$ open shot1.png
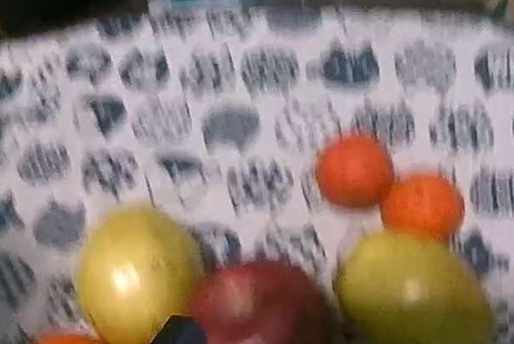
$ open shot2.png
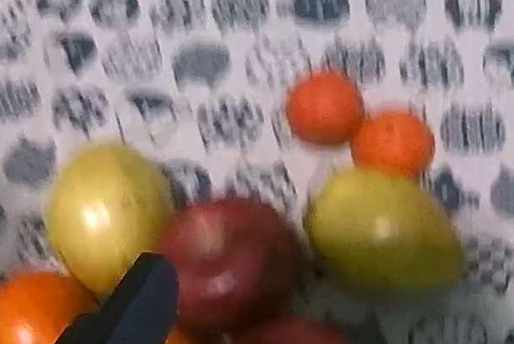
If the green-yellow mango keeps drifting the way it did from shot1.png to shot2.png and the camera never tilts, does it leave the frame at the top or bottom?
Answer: top
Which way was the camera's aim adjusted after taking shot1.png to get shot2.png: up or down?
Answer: down
